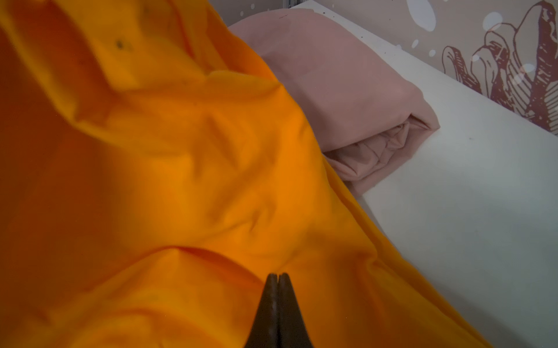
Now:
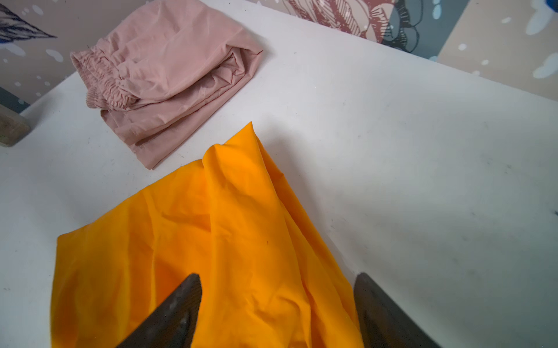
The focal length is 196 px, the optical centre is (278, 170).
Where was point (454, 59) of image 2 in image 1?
out of view
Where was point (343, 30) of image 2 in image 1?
[537, 123]
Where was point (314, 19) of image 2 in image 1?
[485, 93]
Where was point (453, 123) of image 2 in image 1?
out of view
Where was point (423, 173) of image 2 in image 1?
out of view
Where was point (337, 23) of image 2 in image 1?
[529, 113]
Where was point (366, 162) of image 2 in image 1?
out of view
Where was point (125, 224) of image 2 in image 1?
out of view
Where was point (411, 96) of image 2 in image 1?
out of view
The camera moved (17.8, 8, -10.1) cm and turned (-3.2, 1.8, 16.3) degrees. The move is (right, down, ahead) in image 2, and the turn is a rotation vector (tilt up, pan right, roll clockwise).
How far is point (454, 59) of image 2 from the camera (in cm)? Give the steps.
Match in image 1: out of view, so can't triangulate
Estimated depth ~ 29.1 cm
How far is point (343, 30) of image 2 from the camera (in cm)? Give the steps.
Match in image 1: (537, 123)
Lens distortion: small, but non-square pixels can throw off triangulation
Estimated depth ~ 36.3 cm
